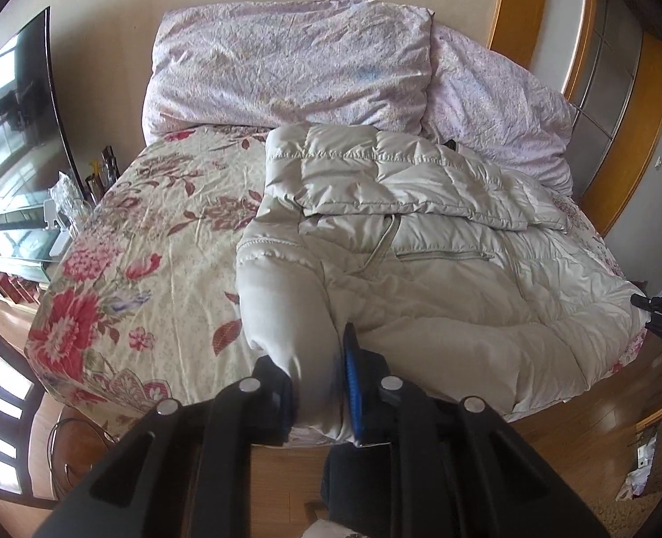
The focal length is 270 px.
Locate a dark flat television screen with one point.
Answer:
[16,118]

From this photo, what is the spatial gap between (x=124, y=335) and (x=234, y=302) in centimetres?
11.5

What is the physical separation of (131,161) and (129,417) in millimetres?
886

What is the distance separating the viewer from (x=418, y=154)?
0.34 metres

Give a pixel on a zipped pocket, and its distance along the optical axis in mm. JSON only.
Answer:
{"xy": [447, 256], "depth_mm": 268}

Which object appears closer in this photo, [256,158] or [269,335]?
[269,335]

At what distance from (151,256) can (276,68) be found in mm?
447

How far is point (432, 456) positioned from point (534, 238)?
1.346 ft

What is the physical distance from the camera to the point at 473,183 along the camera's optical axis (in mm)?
335

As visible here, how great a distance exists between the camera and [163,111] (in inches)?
16.80

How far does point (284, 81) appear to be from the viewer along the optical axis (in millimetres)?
453

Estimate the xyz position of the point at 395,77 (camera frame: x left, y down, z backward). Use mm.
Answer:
(-140, -399, -457)

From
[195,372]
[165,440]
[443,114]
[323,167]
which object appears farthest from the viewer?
[443,114]

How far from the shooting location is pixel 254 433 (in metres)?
0.07

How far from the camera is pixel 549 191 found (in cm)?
58.0

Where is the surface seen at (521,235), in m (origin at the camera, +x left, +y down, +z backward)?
(-0.279, -0.047, -0.327)

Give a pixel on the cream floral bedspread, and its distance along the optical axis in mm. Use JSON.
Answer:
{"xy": [145, 225], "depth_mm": 284}

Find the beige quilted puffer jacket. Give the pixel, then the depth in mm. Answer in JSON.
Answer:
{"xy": [411, 243], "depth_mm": 273}

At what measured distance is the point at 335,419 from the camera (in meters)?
0.09

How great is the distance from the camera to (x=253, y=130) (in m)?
0.48

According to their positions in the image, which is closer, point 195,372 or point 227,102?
point 195,372
